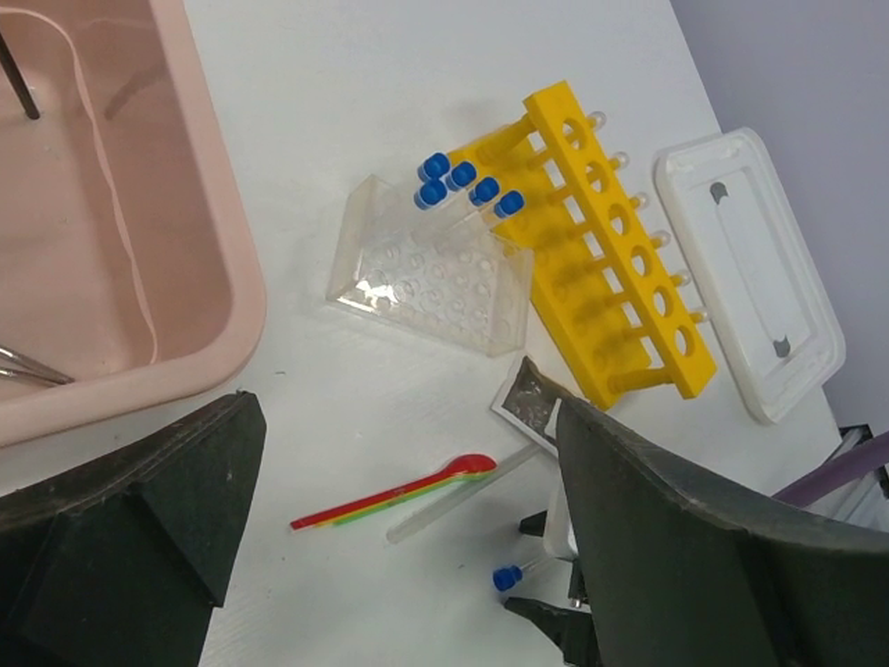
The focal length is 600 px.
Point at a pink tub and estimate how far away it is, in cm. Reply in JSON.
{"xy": [85, 204], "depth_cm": 30.8}
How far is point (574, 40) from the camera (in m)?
0.566
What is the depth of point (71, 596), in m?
0.072
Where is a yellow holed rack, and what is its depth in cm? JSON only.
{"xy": [596, 292], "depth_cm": 48.8}
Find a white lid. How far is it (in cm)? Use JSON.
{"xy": [718, 186], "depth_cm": 64.5}
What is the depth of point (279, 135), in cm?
37.9
